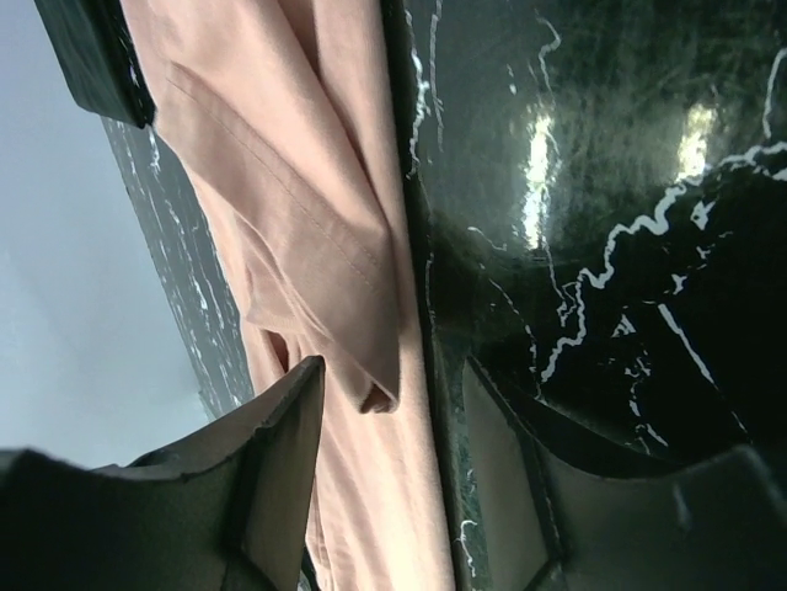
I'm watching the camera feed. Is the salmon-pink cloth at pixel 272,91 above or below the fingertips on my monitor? above
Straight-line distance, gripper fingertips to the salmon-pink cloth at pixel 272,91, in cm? 9
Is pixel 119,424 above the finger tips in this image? no
